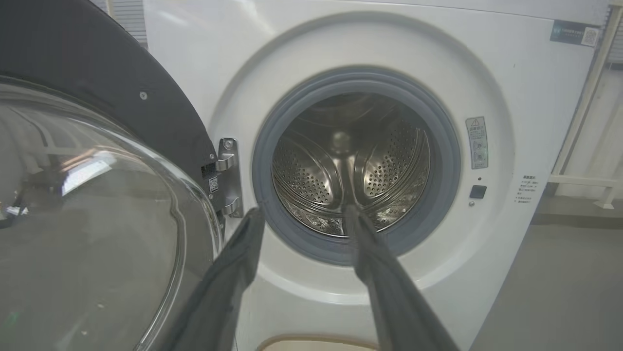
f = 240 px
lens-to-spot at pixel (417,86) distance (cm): 31.5
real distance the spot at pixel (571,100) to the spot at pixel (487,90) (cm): 11.3
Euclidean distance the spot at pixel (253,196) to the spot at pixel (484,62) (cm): 35.8
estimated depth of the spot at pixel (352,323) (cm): 44.9
